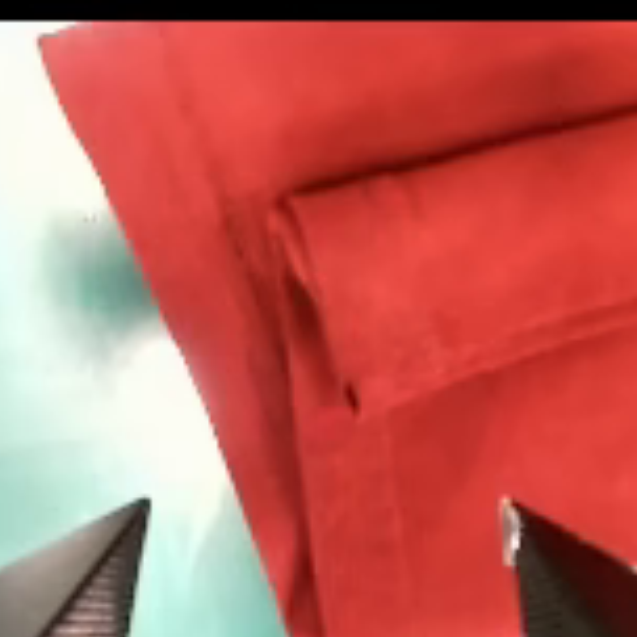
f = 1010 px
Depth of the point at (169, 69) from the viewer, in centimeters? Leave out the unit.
19.2
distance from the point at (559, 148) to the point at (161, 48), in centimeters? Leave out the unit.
7.8
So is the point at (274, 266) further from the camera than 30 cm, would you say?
no
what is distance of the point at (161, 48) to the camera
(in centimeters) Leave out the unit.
19.1
